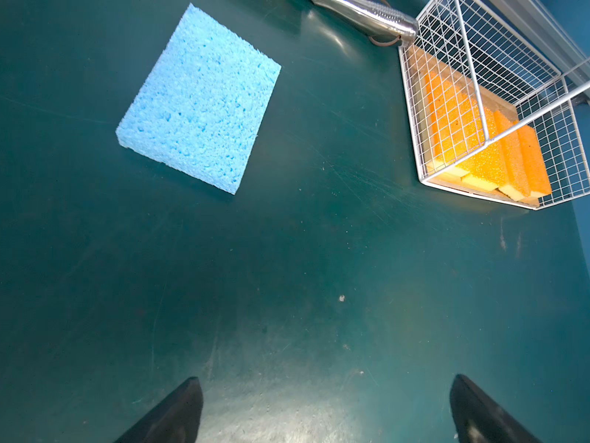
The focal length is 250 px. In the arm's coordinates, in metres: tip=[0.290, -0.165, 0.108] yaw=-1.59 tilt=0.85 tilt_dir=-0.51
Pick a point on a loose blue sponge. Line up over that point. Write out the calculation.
Loose blue sponge: pixel (199, 103)
Going straight down, the gripper lands at: (258, 352)
Gap right in the picture ≈ -0.057 m
Gap up in the picture ≈ 0.160 m
Picture right, in the arm's axes = (cos(yaw), sin(yaw)) = (cos(-1.59), sin(-1.59)) = (-0.019, -1.000)
Picture up, in the arm's axes = (-sin(yaw), cos(yaw)) = (1.000, -0.019)
Move = gap right × picture right + gap up × picture up = -0.057 × (-0.019, -1.000) + 0.160 × (1.000, -0.019) = (0.161, 0.054) m
New position = tip + move = (0.290, -0.165) + (0.161, 0.054) = (0.451, -0.111) m
Distance to move = √(0.161² + 0.054²) = 0.170 m
Lined up to begin with (within 0.02 m)? 0.170 ≥ 0.02, so no
